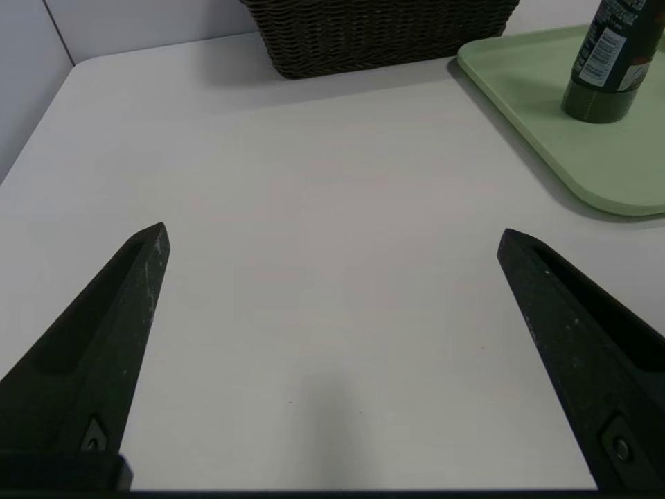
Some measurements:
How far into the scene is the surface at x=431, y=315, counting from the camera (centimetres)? 24
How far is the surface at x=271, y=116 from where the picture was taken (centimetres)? 41
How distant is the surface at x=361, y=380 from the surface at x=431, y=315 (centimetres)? 5
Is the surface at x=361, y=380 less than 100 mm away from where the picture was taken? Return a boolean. False
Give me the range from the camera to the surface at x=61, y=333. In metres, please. 0.08
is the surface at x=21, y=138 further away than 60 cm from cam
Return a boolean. False
